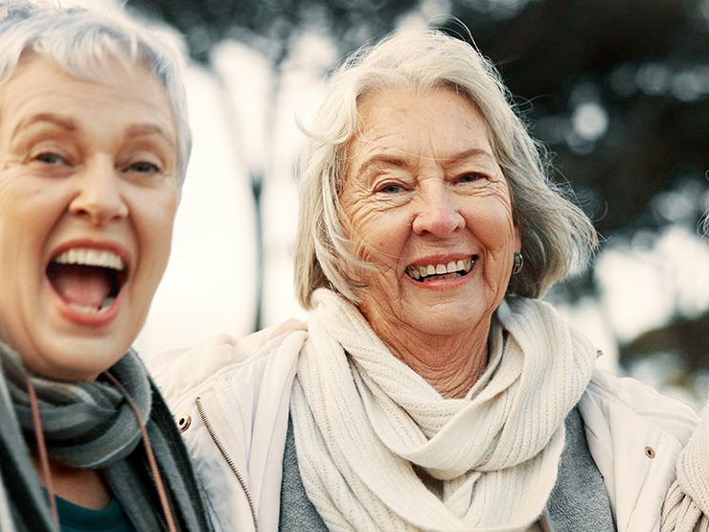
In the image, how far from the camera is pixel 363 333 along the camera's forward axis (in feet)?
10.3

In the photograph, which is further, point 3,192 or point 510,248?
point 510,248

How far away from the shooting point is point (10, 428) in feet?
6.39

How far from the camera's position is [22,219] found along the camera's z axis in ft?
6.67

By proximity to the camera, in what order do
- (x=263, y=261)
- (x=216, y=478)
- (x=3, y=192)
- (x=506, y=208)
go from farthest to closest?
(x=263, y=261), (x=506, y=208), (x=216, y=478), (x=3, y=192)

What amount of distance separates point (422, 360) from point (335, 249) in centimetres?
39

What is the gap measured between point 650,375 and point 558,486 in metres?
11.7

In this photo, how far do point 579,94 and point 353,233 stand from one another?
34.4 feet

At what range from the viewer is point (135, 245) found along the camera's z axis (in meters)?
2.18

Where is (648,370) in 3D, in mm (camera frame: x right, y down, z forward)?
(3619, 1287, 14274)

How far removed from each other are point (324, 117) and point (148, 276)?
3.90ft

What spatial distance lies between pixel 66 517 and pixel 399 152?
4.49ft

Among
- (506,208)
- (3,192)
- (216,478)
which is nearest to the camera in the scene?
(3,192)

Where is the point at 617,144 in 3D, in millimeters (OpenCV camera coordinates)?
(2962, -1370, 13056)

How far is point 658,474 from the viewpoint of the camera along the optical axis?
2913mm

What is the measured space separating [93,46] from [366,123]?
119 centimetres

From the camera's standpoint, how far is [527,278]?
3.52 m

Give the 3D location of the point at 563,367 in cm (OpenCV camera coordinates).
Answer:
(57, 28, 315)

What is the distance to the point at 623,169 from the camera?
12.9 metres

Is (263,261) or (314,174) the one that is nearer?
(314,174)

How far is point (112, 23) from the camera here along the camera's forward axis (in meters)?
2.19

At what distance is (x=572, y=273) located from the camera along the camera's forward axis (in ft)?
11.8
